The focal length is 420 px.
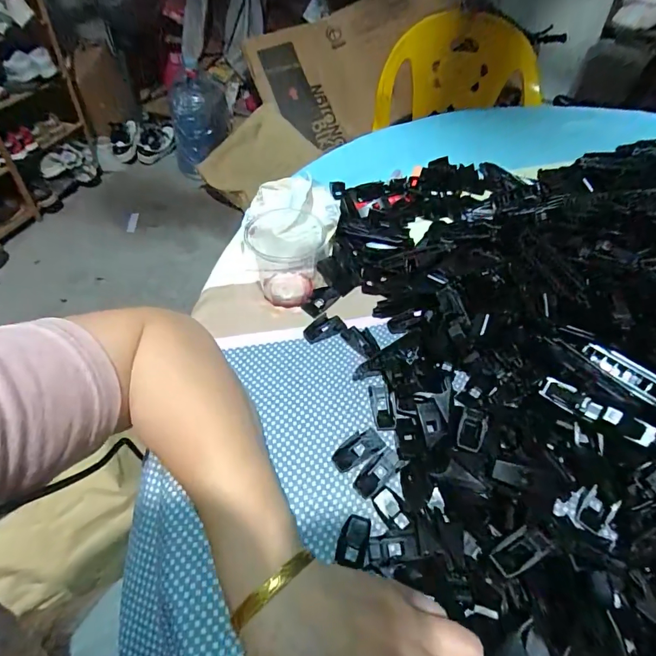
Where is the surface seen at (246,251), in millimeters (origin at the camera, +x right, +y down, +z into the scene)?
(-87, -82, 449)

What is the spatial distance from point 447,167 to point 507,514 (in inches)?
19.42

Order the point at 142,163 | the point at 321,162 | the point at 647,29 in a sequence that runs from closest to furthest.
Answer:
the point at 321,162 < the point at 647,29 < the point at 142,163

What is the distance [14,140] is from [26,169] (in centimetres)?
14.1

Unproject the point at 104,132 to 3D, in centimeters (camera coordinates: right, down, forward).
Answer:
(-129.1, -113.0, 240.6)

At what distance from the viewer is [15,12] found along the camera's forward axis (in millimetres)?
1666

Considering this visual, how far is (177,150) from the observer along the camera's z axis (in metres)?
2.41

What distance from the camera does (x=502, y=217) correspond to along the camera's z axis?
1.482 ft

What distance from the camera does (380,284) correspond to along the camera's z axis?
440mm

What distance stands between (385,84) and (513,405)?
1371 mm

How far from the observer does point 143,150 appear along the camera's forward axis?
7.970ft

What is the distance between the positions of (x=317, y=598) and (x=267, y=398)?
0.17m

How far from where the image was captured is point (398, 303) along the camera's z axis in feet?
1.38

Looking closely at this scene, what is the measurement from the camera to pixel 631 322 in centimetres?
31.8

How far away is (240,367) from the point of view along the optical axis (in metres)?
0.37

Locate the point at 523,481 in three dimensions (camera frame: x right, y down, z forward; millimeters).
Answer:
(131, 102, 280)

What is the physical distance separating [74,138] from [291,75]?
1.19 meters

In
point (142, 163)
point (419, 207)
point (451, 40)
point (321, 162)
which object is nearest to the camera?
point (419, 207)

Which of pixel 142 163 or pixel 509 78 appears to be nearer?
pixel 509 78

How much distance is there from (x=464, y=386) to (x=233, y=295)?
9.37 inches

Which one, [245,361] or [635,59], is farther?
[635,59]

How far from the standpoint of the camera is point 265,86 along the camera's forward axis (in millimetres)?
2379
